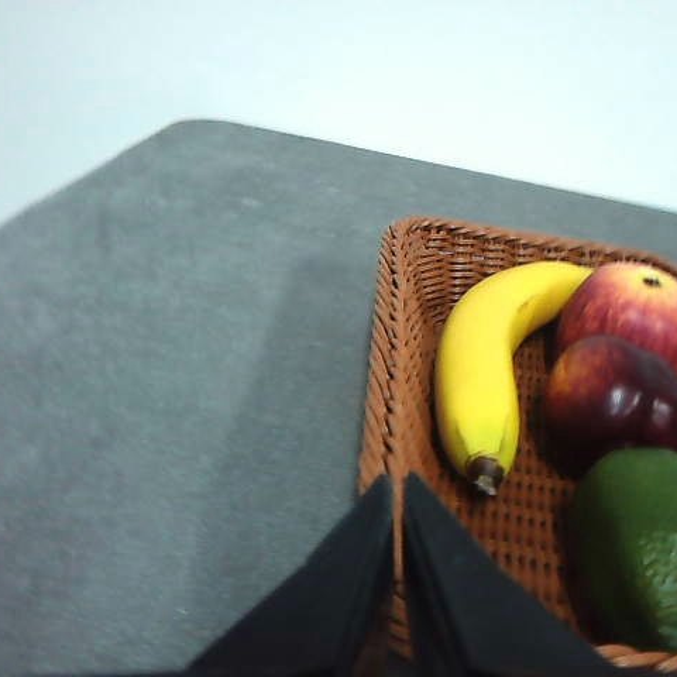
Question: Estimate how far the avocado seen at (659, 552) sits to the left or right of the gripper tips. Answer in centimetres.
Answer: Around 8.3 cm to the right.

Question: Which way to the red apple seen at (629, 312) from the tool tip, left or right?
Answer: Looks like right.

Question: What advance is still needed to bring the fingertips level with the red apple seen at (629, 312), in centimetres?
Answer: 19.7 cm in the pointing direction.

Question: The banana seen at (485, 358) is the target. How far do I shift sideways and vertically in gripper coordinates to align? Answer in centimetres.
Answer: Aligning the claw with the banana seen at (485, 358) in the tool frame takes 3.9 cm to the right and 4.0 cm down.

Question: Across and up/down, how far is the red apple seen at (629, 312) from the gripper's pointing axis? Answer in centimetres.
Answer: In gripper coordinates, pointing the fingers straight at the red apple seen at (629, 312) calls for a shift of 11.3 cm to the right and 2.8 cm down.

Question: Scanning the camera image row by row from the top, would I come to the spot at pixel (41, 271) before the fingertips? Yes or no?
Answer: Yes.

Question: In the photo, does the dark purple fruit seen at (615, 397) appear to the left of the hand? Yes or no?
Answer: no

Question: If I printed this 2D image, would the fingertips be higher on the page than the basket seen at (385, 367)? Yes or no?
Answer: No.

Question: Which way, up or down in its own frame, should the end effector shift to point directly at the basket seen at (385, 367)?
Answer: For pointing at the basket seen at (385, 367), the required vertical shift in the gripper's frame is down.

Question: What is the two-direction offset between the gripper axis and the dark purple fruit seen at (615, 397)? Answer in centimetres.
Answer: You'd move 9.1 cm to the right and 4.7 cm down.

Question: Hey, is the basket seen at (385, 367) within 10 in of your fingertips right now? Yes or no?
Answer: yes

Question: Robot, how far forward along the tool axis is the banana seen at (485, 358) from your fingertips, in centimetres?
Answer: It's 16.6 cm.

